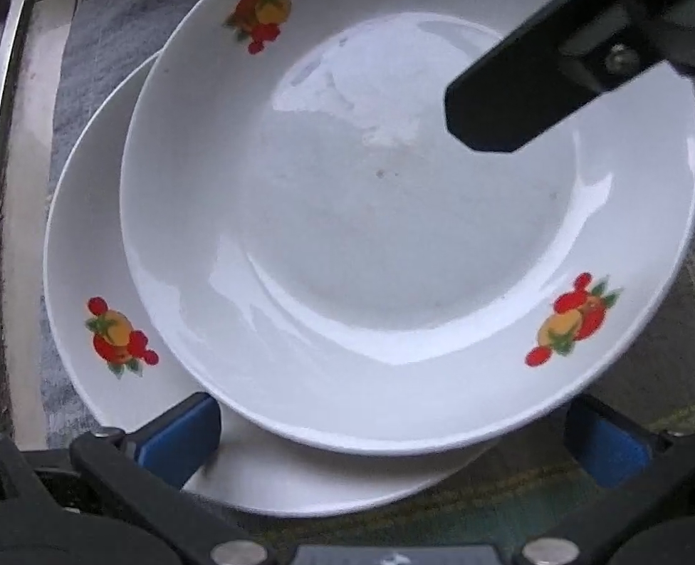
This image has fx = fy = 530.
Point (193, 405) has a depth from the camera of one hundred twenty-eight millimetres.
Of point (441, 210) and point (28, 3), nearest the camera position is point (441, 210).
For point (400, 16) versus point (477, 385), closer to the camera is point (477, 385).
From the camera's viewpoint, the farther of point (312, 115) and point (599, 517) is point (312, 115).
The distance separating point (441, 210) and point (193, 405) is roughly ninety-five millimetres.
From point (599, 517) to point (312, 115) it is one hundred fifty-two millimetres.
